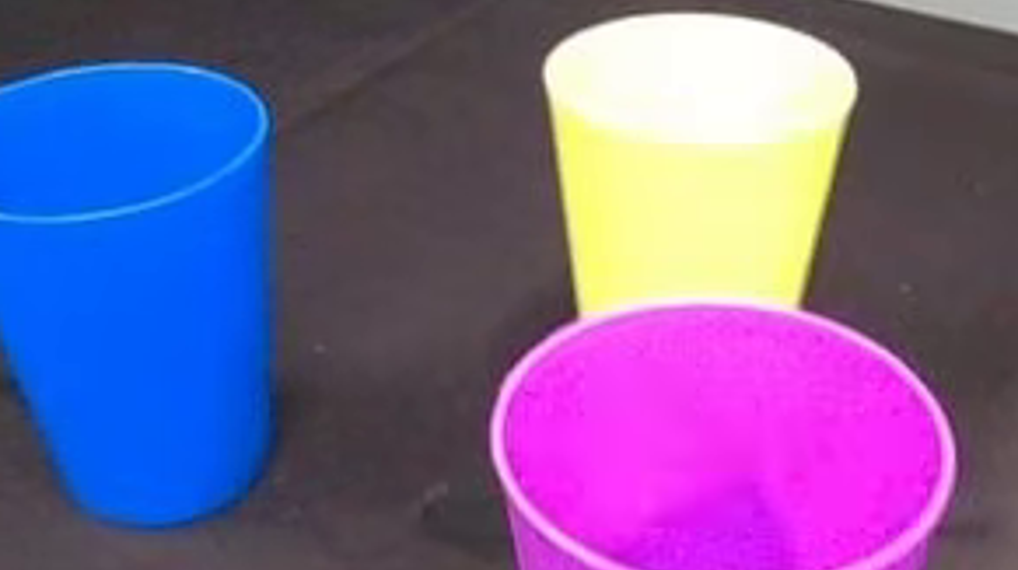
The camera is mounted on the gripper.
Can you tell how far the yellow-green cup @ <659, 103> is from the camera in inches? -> In this image, the depth of the yellow-green cup @ <659, 103> is roughly 12.4 inches.
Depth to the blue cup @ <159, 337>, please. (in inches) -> Measured from the camera, the blue cup @ <159, 337> is 10.2 inches away.
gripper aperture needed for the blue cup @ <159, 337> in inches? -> The real width of the blue cup @ <159, 337> is roughly 2.2 inches.
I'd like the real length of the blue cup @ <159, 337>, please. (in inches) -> From one end to the other, the blue cup @ <159, 337> is roughly 3.7 inches.
